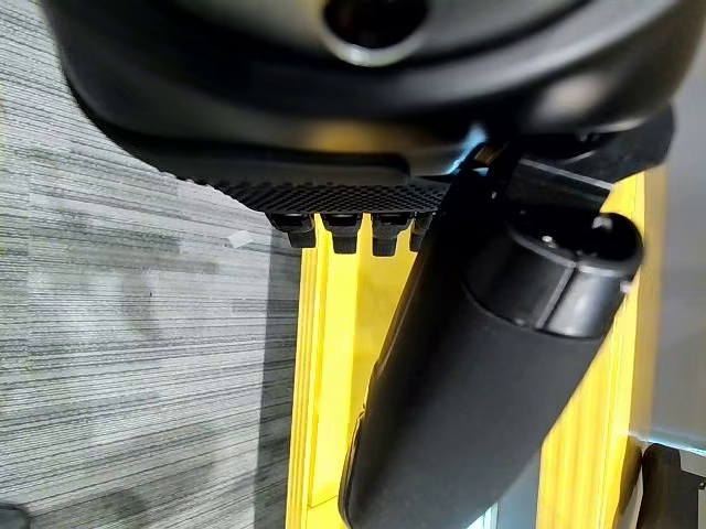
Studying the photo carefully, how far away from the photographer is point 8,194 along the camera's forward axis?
1.369ft

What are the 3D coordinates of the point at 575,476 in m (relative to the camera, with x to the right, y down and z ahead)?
(0.175, 0.170, 0.283)

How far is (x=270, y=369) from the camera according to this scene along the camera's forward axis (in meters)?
0.688

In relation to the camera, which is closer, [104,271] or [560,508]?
[560,508]

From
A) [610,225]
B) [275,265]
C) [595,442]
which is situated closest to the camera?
[610,225]

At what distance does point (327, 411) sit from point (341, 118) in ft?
1.768

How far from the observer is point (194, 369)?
0.585 meters

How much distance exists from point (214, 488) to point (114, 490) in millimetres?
164

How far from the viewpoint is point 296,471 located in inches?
20.69

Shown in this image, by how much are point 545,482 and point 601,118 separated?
0.345 metres

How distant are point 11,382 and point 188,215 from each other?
0.326 metres

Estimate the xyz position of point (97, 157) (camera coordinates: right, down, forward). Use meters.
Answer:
(-0.398, -0.177, 0.482)

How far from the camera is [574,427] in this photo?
0.285 meters

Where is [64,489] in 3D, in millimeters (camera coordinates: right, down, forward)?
(-438, 304, 465)

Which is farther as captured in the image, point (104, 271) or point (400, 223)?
point (104, 271)

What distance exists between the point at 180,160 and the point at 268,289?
64.4 cm

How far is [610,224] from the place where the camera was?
6.1cm

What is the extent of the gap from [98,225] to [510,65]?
24.05 inches

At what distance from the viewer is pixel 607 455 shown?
271 millimetres

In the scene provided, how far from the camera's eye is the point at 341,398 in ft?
1.808

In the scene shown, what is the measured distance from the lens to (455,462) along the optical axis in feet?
0.234

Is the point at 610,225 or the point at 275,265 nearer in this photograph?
the point at 610,225

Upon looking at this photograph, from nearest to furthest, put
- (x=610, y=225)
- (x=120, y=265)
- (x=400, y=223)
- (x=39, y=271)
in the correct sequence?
(x=610, y=225)
(x=400, y=223)
(x=39, y=271)
(x=120, y=265)
